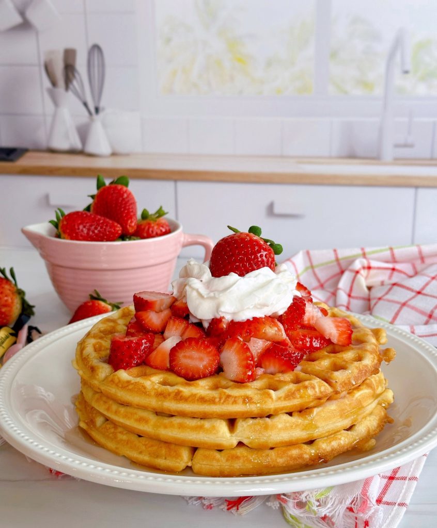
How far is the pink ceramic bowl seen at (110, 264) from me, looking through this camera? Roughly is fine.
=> Roughly 27 in from the viewpoint.
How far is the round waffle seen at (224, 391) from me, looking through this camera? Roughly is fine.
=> Roughly 20 in from the viewpoint.
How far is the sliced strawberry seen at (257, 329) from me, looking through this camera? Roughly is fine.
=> Roughly 21 in from the viewpoint.
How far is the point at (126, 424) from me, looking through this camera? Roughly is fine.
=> Roughly 20 in from the viewpoint.
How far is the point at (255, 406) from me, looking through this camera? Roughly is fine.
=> Roughly 20 in from the viewpoint.
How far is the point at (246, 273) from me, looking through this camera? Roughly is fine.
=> Roughly 22 in from the viewpoint.
